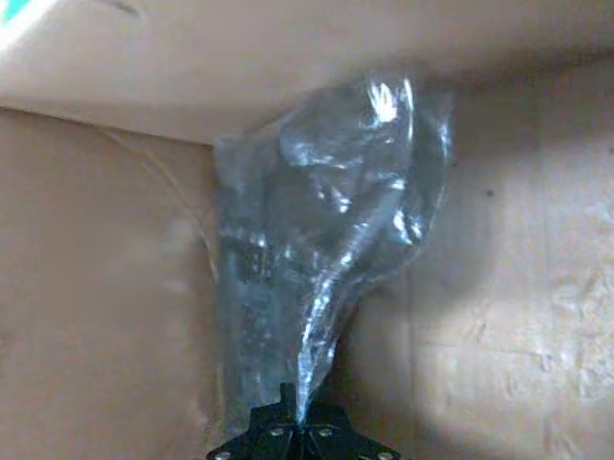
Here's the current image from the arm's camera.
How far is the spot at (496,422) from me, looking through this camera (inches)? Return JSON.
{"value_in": 8.2}
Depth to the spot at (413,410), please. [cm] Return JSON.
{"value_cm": 23.3}
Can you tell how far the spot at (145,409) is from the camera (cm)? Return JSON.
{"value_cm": 25.5}
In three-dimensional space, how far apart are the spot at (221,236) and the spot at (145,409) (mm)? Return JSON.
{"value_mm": 105}
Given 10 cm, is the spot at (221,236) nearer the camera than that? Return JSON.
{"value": false}
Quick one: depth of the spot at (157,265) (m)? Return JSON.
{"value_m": 0.265}
